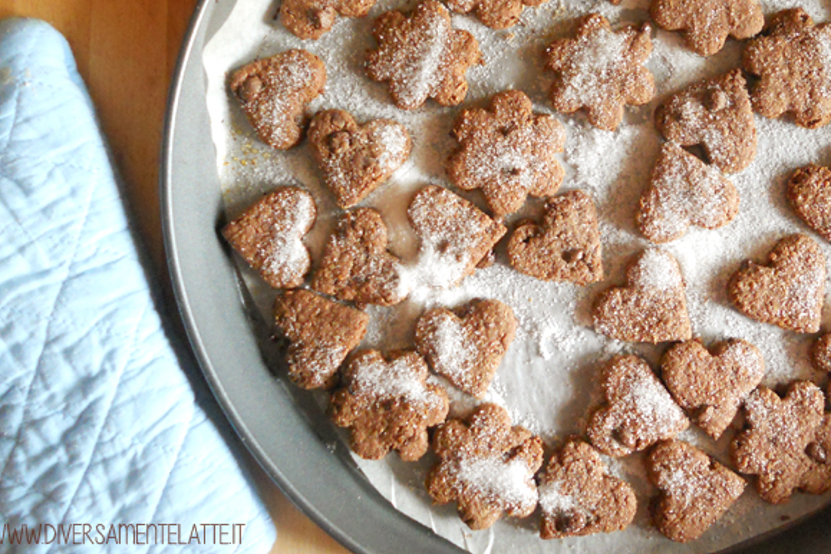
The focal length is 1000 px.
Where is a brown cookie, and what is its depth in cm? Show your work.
Location: (507, 152)
Endpoints: (454, 129), (563, 175)
Size in the image = sqrt((563 - 454)**2 + (175 - 129)**2) = 118 px
Physical size ~ 4.5 cm
Distance = focal length * physical size / size in the image = 1000 * 4.5 / 118 = 38.1 cm
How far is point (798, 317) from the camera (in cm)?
37.8
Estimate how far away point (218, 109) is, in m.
0.384
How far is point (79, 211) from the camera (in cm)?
37.7
